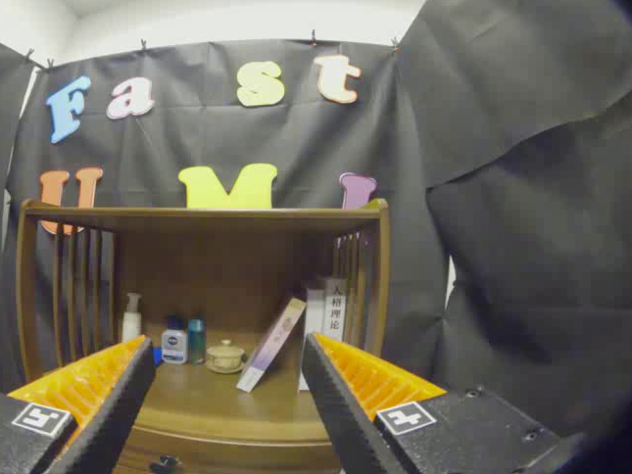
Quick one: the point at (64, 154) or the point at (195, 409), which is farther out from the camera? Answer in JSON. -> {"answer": "point at (64, 154)"}
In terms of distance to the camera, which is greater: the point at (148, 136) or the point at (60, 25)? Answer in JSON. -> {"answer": "point at (60, 25)"}
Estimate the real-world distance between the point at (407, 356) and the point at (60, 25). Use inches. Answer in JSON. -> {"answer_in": 127.0}
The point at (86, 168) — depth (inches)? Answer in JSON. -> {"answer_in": 37.8}
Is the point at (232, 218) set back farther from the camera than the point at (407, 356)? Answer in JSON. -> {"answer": false}
